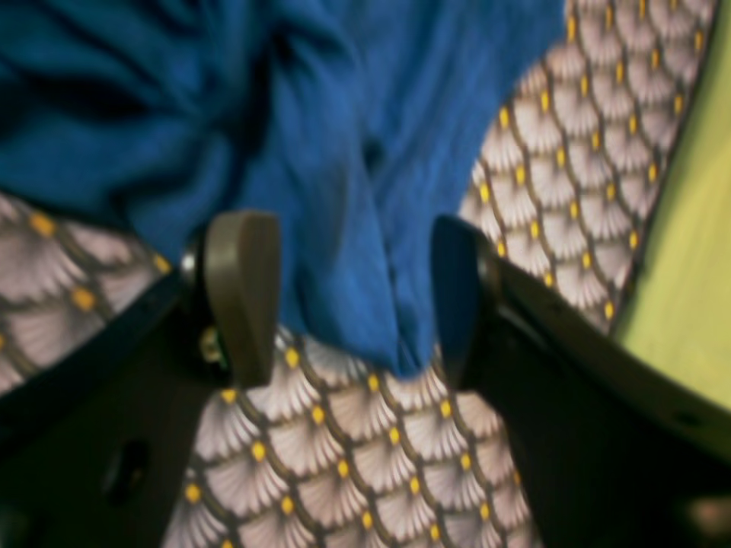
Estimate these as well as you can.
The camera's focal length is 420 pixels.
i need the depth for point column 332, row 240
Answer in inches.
Approx. 6.2 inches
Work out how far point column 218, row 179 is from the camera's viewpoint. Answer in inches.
Approx. 5.8 inches
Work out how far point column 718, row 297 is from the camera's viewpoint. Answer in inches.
Approx. 10.3 inches
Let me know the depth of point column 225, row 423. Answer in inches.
Approx. 6.2 inches
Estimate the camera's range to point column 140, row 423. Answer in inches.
Approx. 2.7 inches
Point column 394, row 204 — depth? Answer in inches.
Approx. 6.8 inches
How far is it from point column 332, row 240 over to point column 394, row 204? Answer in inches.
Approx. 1.3 inches
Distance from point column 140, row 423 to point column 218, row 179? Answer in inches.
Approx. 3.9 inches
